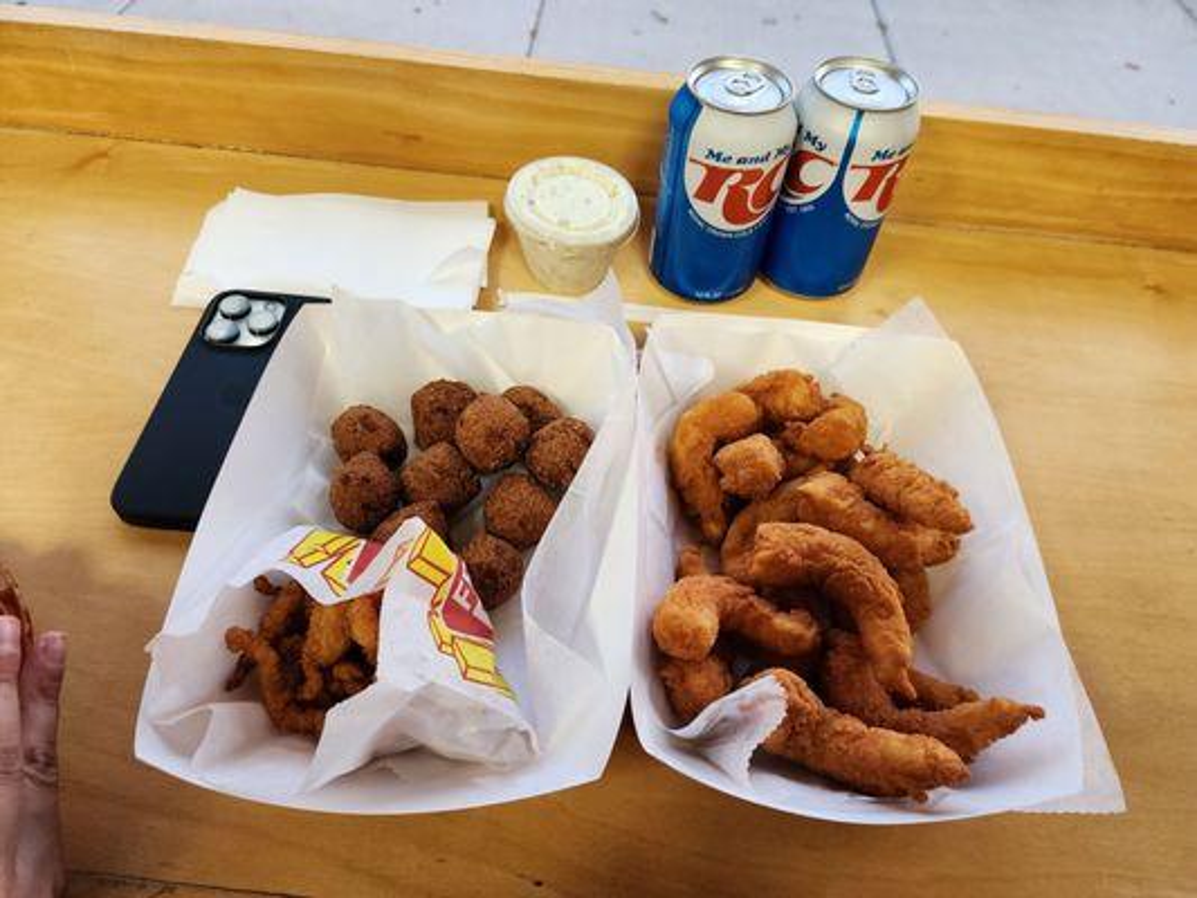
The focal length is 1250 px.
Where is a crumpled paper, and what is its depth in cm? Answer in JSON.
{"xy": [964, 589], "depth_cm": 54.1}
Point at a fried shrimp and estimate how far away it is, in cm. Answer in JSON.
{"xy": [939, 724], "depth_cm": 48.0}
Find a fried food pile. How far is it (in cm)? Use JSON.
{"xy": [818, 589], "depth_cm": 52.2}
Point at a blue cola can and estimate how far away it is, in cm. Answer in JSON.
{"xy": [722, 176], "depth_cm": 60.7}
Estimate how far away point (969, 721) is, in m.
0.47
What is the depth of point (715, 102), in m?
0.59
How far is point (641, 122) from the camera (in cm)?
71.1
